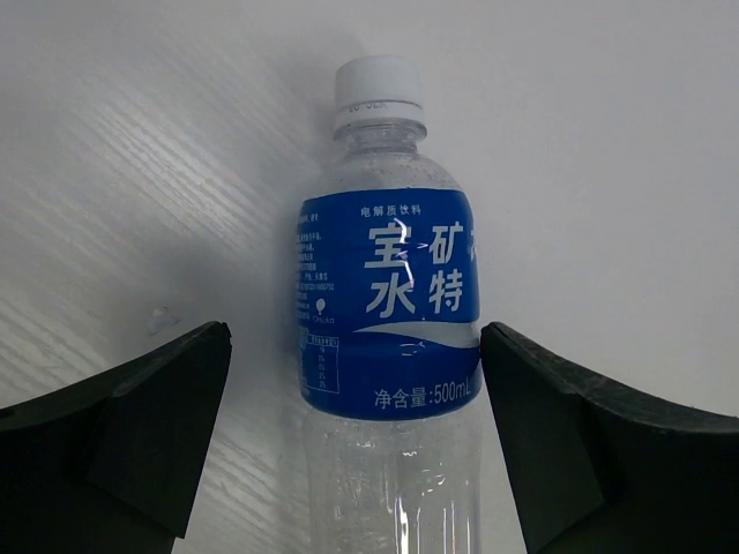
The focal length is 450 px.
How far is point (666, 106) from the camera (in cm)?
26.0
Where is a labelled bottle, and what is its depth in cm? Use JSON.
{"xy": [388, 306], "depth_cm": 12.9}
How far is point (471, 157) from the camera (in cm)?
20.8
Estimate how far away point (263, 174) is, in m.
0.171
